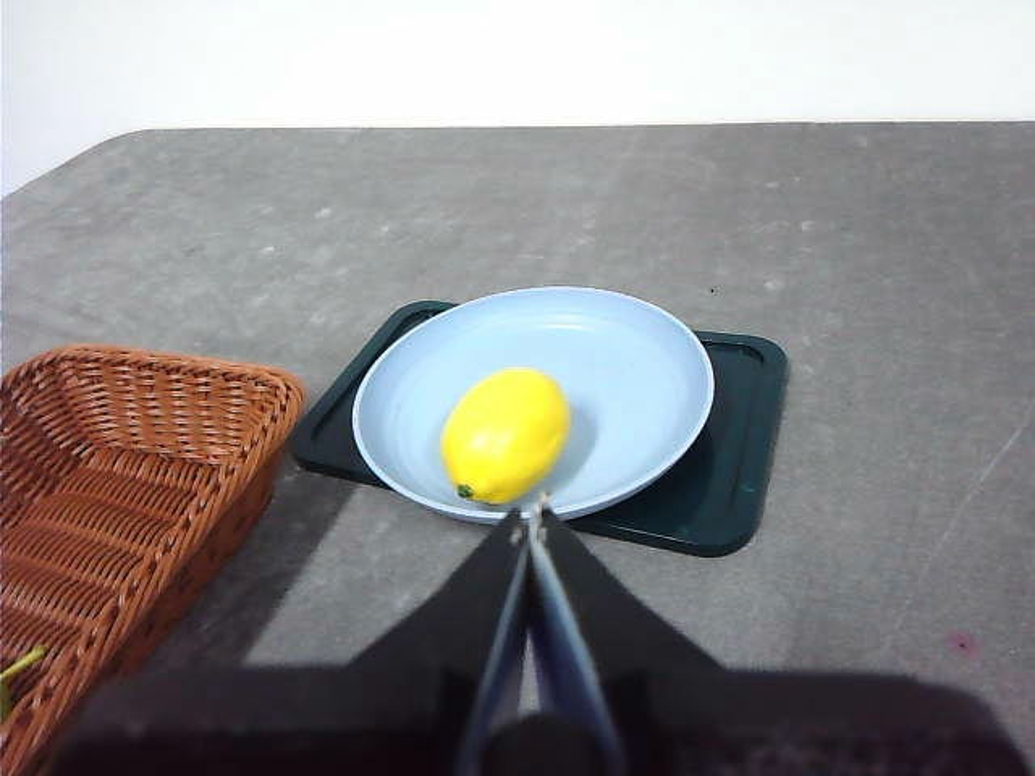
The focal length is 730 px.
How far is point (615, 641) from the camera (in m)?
0.084
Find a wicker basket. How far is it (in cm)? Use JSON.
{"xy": [114, 485], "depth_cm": 41.7}
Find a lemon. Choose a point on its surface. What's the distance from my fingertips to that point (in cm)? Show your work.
Where the fingertips would meet: at (536, 560), depth ≈ 12.3 cm
Lemon: at (505, 434), depth ≈ 34.3 cm
Ahead = object depth - fingertip depth = 34.3 - 12.3 = 22.0 cm
Right of the fingertips ≈ -1.3 cm
Down from the fingertips ≈ -0.7 cm
Straight-line distance = sqrt(ahead^2 + right^2 + down^2) = sqrt(22.0^2 + (-1.3)^2 + (-0.7)^2) = 22.0 cm
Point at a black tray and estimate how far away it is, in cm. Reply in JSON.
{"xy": [728, 469], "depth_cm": 37.1}
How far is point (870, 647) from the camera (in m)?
0.296
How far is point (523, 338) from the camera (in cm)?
46.6
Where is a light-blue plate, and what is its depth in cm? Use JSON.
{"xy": [631, 364], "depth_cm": 43.2}
